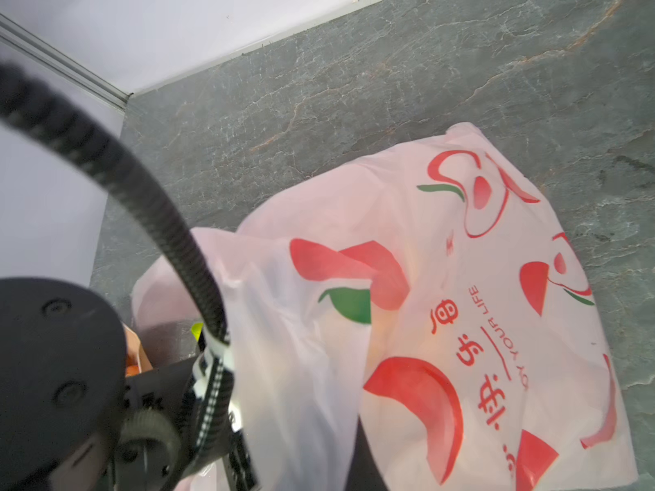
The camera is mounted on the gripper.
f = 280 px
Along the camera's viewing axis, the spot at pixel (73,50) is 57.3 centimetres out.
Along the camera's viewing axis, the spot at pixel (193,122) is 54.0 centimetres out.
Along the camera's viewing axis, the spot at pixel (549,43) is 30.1 centimetres out.
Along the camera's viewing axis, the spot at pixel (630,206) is 25.2 centimetres out.
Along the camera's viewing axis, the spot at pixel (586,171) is 27.0 centimetres out.
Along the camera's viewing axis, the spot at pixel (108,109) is 68.3 centimetres out.
